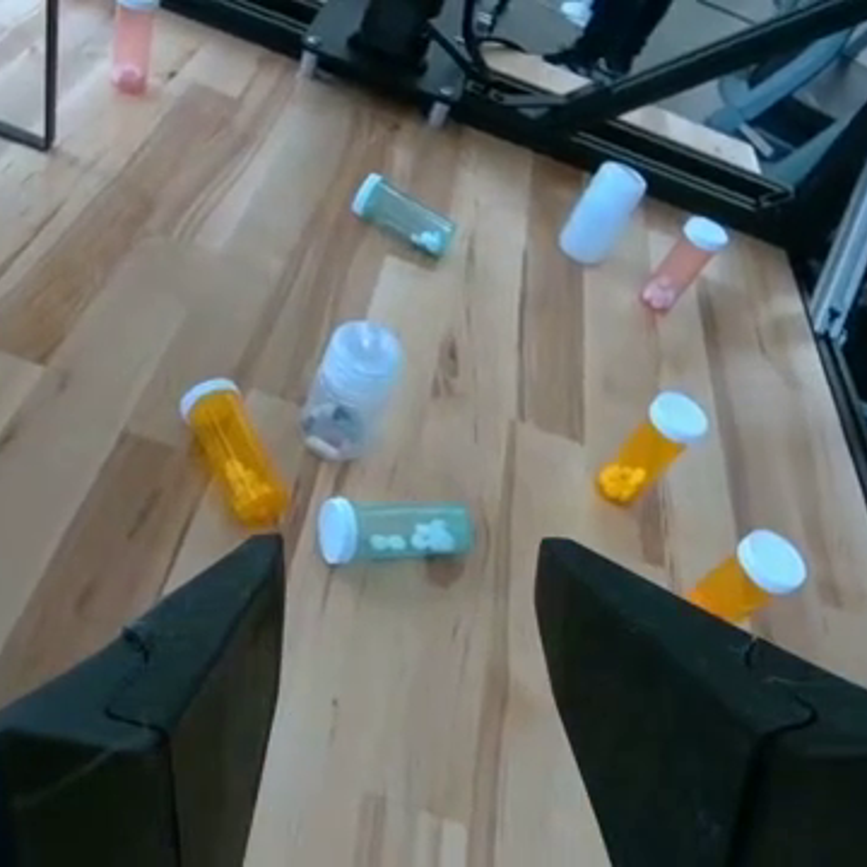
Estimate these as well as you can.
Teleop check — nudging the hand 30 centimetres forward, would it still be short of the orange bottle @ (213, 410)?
No
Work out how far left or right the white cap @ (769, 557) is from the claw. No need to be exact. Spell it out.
Sixteen centimetres to the right
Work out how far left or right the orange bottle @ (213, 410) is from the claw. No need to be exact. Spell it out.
Seven centimetres to the left
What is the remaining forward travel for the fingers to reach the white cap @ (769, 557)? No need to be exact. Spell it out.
Nineteen centimetres
